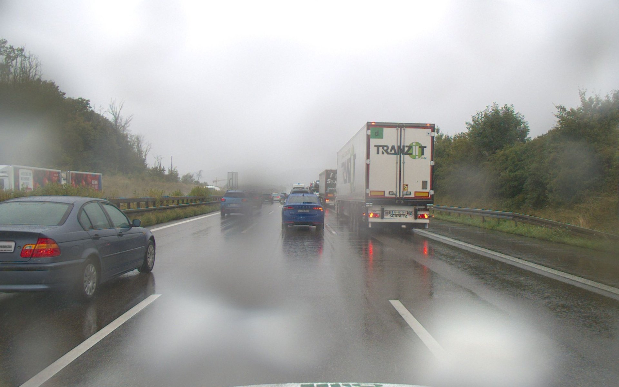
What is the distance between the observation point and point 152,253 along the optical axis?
32.3 ft

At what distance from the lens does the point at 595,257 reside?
51.7 feet

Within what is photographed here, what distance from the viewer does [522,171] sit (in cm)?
3003

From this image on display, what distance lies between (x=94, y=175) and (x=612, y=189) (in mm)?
43991

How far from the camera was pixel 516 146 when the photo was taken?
109ft

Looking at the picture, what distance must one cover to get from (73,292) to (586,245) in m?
15.0

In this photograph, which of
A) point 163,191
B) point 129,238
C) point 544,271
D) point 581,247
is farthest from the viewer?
point 163,191

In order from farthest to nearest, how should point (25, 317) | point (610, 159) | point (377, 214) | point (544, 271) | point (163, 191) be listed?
point (163, 191) > point (610, 159) > point (377, 214) > point (544, 271) > point (25, 317)

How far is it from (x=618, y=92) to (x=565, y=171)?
16.2 feet

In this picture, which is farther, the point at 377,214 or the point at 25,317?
the point at 377,214

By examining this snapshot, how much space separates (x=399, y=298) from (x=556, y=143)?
21131 mm

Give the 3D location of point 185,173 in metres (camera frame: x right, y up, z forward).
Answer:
(-15.59, 1.98, 62.95)

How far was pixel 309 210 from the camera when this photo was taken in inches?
807

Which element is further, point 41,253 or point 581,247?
point 581,247

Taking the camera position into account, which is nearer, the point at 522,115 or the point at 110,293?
the point at 110,293

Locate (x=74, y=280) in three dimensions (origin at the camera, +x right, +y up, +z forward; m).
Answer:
(-2.95, -1.05, 6.40)

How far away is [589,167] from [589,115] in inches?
96.3

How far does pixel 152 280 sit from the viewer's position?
9.33m

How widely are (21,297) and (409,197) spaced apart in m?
15.1

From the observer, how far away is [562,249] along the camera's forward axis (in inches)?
707

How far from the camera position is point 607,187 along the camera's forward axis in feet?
76.9

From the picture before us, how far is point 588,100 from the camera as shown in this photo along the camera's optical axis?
1014 inches

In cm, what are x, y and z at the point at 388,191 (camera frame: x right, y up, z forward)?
(273, -5, 1936)
